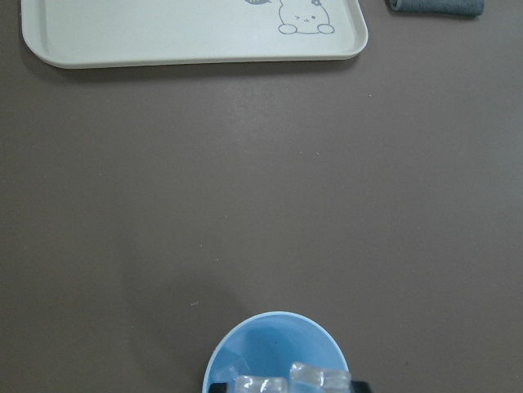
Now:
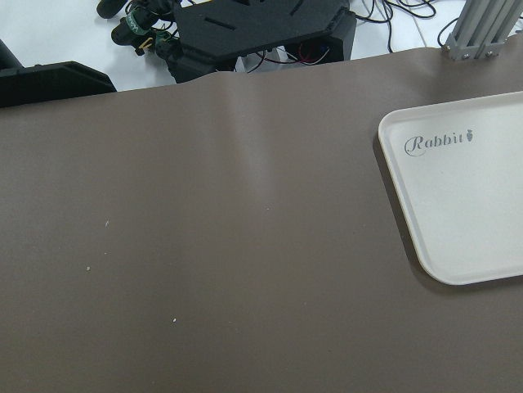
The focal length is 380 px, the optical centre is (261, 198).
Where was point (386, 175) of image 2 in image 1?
out of view
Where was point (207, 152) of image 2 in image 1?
out of view
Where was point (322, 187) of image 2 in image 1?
out of view
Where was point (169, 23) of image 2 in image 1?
out of view
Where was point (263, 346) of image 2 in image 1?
out of view
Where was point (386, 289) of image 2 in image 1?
out of view
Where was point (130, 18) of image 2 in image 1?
out of view
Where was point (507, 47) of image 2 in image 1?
out of view
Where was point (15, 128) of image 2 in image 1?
out of view
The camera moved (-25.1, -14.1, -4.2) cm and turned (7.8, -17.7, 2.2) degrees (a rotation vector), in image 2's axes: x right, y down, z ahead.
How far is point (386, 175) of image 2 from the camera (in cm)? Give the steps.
Same point in image 1: out of view, so can't triangulate
Depth by eye ≈ 45.2 cm
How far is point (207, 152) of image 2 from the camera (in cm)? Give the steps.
Same point in image 1: out of view, so can't triangulate
Depth by eye ≈ 48.3 cm
